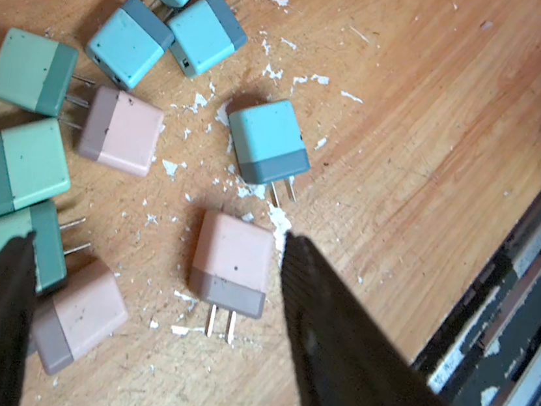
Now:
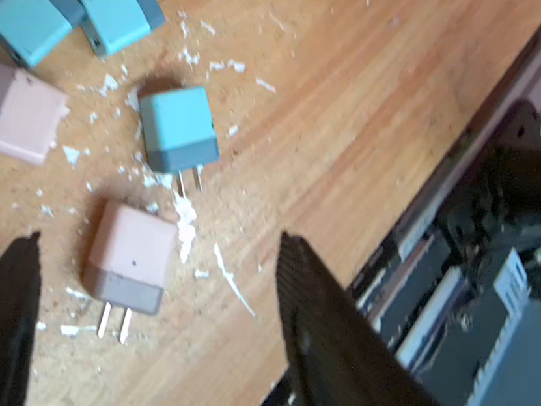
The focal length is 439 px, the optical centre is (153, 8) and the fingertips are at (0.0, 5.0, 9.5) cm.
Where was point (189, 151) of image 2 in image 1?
[280, 162]
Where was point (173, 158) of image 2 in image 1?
[265, 170]
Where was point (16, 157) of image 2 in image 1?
[123, 170]
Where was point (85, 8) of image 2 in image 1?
[174, 33]
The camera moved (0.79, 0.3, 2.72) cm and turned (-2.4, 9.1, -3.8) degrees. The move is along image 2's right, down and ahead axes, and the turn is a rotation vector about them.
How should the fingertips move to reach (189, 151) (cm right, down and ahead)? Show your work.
Match in image 1: (280, 162)
Lens distortion: small
Without the rotation = (280, 162) rotated by (2.4, -9.1, 3.8) degrees = (197, 143)
Disparity in x = 197 - 189 = 8 px, too small to triangulate
Depth by eye ~ 27.0 cm
Right of the camera ~ 2.3 cm
Down from the camera ~ 8.2 cm
Offset = (right, down, depth) - fingertips = (2.3, 8.2, 27.0) - (0.0, 5.0, 9.5) = (2.3, 3.2, 17.5) cm
Between the fingers? no
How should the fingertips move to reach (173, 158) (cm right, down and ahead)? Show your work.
Match in image 1: (265, 170)
Lens distortion: small
Without the rotation = (265, 170) rotated by (2.4, -9.1, 3.8) degrees = (182, 150)
Disparity in x = 182 - 173 = 9 px, too small to triangulate
Depth by eye ~ 26.4 cm
Right of the camera ~ 1.2 cm
Down from the camera ~ 8.5 cm
Offset = (right, down, depth) - fingertips = (1.2, 8.5, 26.4) - (0.0, 5.0, 9.5) = (1.2, 3.5, 16.9) cm
Between the fingers? no
